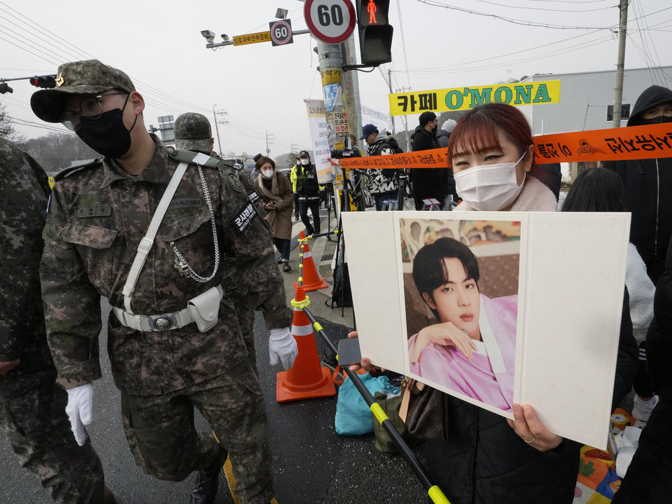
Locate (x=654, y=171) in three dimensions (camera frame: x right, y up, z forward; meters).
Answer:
(2.16, 0.54, 2.48)

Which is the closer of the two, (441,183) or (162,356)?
(162,356)

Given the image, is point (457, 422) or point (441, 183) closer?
point (457, 422)

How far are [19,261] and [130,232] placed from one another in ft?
2.18

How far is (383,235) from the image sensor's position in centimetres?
99

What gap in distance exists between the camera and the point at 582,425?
29.1 inches

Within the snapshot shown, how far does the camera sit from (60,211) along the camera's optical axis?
1656mm

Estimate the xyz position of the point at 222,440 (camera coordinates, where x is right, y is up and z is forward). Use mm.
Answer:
(-568, -945, 1837)

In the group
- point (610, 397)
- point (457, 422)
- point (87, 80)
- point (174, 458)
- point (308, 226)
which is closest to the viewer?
point (610, 397)

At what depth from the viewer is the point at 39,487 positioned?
2.38m

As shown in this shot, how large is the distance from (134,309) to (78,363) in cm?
36

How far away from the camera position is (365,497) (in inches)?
83.4

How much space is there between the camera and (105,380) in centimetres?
359

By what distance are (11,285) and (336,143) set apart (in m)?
3.64

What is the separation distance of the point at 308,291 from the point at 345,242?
4.35 m

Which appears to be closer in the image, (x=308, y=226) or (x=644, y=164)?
(x=644, y=164)

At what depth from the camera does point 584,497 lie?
5.76ft

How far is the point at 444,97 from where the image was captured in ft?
14.0

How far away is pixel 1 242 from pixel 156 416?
3.61 ft

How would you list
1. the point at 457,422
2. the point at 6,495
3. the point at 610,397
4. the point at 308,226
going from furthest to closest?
the point at 308,226 > the point at 6,495 > the point at 457,422 > the point at 610,397

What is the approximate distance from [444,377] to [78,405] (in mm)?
1652

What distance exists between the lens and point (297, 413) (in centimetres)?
291

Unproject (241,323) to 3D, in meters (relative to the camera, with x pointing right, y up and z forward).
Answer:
(-0.64, -0.48, 2.48)
